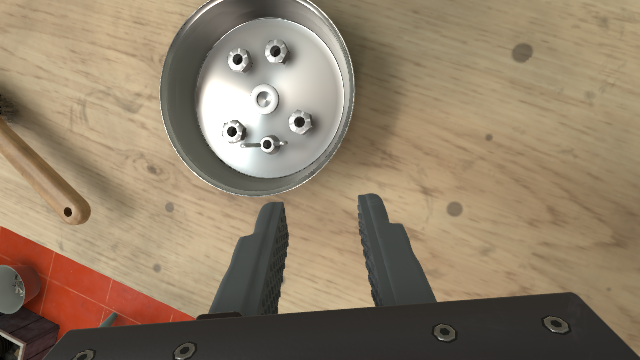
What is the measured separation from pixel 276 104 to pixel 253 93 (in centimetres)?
2.1

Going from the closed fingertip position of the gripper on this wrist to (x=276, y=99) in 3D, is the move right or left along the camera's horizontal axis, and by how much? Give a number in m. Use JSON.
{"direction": "left", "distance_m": 0.035}

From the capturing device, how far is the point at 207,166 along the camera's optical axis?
27.4 cm

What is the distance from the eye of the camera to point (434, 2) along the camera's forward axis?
258 mm

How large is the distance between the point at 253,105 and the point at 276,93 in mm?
21

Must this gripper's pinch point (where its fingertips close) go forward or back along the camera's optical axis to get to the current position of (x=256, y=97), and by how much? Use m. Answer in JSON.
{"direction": "forward", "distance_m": 0.112}

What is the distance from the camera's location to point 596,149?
9.56 inches

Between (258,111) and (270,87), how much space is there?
21 mm

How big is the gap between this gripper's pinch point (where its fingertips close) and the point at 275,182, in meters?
0.11

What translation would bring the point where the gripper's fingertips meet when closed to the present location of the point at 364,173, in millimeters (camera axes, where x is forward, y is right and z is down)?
(115, 35, -22)

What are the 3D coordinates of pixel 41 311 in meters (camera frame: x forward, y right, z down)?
(1.517, -1.223, 0.577)

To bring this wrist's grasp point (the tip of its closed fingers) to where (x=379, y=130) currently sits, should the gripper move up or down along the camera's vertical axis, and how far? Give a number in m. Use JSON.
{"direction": "up", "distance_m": 0.056}

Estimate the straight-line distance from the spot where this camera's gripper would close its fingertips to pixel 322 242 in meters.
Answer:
0.13

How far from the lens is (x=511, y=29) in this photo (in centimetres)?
24.8

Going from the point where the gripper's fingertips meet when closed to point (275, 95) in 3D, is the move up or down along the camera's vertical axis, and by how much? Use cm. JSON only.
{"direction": "up", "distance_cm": 8.4}

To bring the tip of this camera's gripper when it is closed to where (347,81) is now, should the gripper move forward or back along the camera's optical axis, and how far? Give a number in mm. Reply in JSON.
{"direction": "forward", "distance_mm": 81}

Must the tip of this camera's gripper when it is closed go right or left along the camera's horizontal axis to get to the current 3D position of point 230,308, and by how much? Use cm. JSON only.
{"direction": "left", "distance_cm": 2.6}

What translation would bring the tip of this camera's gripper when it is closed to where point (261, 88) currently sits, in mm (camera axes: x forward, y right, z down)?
(110, -47, -90)

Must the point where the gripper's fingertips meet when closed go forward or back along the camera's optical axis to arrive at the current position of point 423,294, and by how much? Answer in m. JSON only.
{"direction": "back", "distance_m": 0.069}

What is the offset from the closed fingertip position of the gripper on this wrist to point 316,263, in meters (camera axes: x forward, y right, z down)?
(0.130, -0.004, 0.053)
